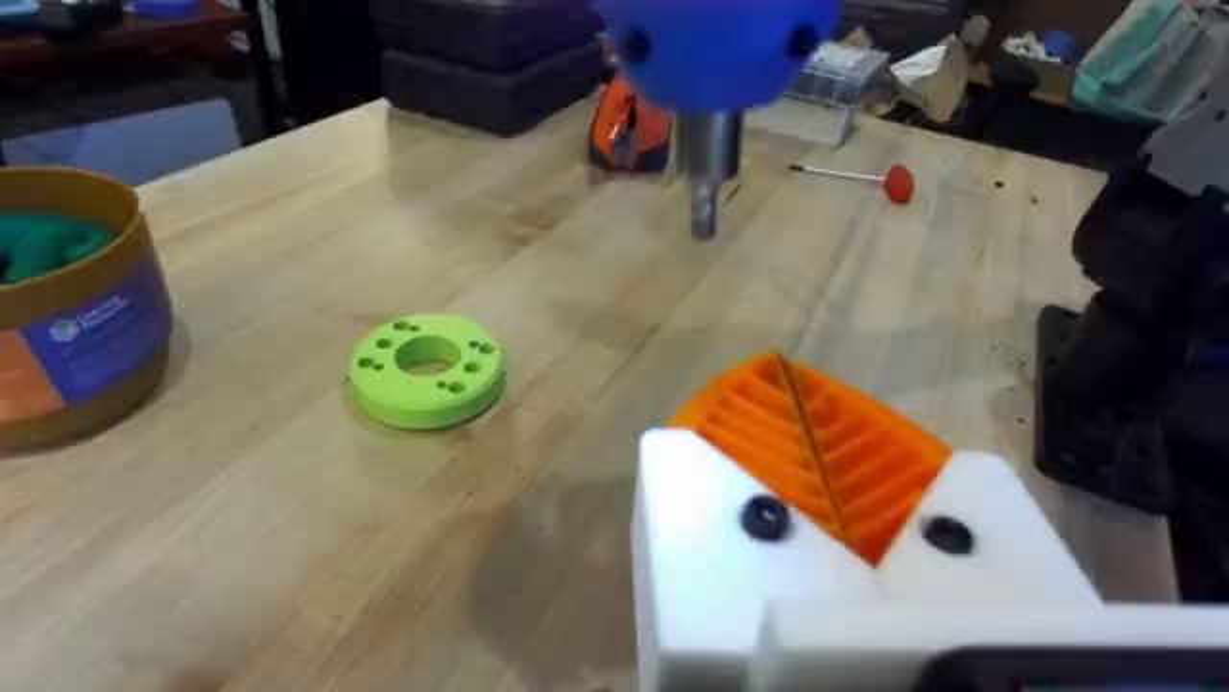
the lime green disc at (429, 358) breadth = 0.085 m.
